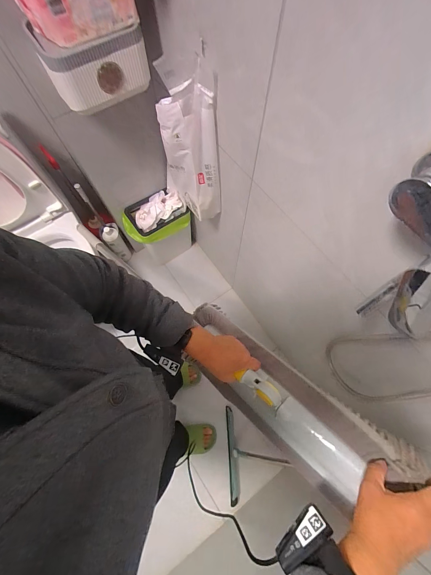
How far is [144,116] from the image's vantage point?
2.623 feet

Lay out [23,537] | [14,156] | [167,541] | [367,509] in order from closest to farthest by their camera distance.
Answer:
[23,537] < [367,509] < [14,156] < [167,541]

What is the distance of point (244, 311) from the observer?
1205 mm

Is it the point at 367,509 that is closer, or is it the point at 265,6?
the point at 367,509

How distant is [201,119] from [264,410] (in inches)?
25.82

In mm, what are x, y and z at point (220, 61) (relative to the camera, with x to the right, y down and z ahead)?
(13, -614, 687)

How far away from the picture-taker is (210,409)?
1.163 metres

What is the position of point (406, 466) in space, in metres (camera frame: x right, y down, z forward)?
(0.253, 0.238, 0.334)

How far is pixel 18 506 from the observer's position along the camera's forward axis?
14.1 centimetres

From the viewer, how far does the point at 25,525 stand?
0.465 ft

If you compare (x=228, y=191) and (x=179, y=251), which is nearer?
(x=228, y=191)

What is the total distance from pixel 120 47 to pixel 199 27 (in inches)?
7.46

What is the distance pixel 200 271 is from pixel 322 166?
914 millimetres

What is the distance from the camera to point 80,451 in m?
0.185

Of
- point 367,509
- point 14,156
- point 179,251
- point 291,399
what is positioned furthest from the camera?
point 179,251

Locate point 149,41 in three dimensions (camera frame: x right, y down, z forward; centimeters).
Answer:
(-19.2, -71.3, 73.2)

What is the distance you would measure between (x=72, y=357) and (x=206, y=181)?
66.4 cm

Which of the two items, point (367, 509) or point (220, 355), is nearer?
point (367, 509)

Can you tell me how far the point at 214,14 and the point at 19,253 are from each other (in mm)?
628

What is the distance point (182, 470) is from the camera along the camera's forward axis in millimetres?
1058

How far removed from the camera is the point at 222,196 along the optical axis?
85.8 cm

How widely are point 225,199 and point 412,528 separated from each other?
84.1cm

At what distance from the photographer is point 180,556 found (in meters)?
0.958
